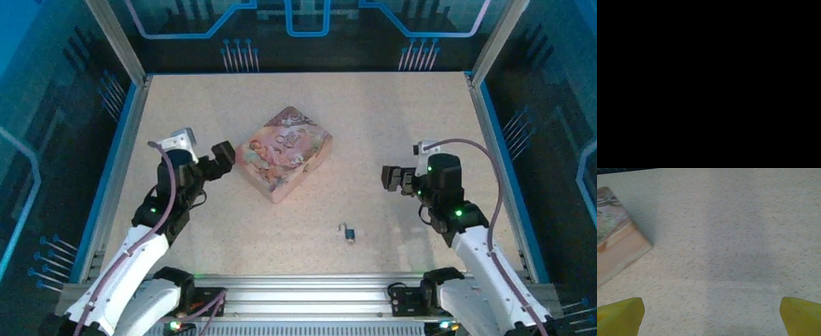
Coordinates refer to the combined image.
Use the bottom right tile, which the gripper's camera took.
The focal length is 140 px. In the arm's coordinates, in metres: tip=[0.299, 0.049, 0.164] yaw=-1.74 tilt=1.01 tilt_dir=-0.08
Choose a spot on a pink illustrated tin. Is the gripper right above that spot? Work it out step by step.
Pink illustrated tin: pixel (614, 245)
Where the gripper would land: (724, 322)
Gap right in the picture: about -0.191 m
Gap up in the picture: about 0.125 m
Picture right, in the arm's axes = (cos(yaw), sin(yaw)) = (cos(-1.74), sin(-1.74)) = (-0.168, -0.986)
Picture up, in the arm's axes = (-sin(yaw), cos(yaw)) = (0.986, -0.168)
Move = gap right * picture right + gap up * picture up = -0.191 * (-0.168, -0.986) + 0.125 * (0.986, -0.168) = (0.155, 0.167) m
Goal = tip + move = (0.299, 0.049) + (0.155, 0.167) = (0.454, 0.216) m
Distance to move = sqrt(0.155^2 + 0.167^2) = 0.228 m
Lined up (within 0.02 m)? 0.228 >= 0.02, so no
